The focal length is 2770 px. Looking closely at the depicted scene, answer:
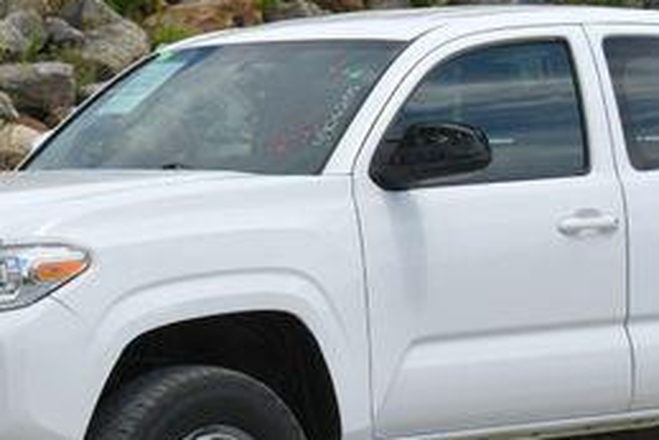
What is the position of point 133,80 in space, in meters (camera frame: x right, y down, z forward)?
(-0.67, -0.48, 9.51)

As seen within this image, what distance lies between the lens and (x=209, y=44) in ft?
31.1

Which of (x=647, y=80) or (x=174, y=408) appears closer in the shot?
(x=174, y=408)

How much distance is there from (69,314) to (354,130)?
4.17ft

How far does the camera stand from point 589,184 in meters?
8.94

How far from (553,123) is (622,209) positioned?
36 centimetres

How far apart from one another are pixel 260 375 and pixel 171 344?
347 millimetres

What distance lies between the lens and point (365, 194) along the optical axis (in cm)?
843

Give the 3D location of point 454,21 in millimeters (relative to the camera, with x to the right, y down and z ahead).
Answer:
(411, -654, 9116)

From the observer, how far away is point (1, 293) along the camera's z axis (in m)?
7.72

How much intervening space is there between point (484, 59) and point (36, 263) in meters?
1.95

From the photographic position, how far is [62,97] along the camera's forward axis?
19.2 meters

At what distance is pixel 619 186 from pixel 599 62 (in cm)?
48

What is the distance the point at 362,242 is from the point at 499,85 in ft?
3.10

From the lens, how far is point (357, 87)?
878cm

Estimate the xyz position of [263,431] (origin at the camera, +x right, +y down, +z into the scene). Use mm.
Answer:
(-192, 612, 8058)

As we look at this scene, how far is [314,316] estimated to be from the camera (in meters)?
8.21

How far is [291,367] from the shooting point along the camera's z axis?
27.8 ft

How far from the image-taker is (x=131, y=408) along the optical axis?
7852 mm
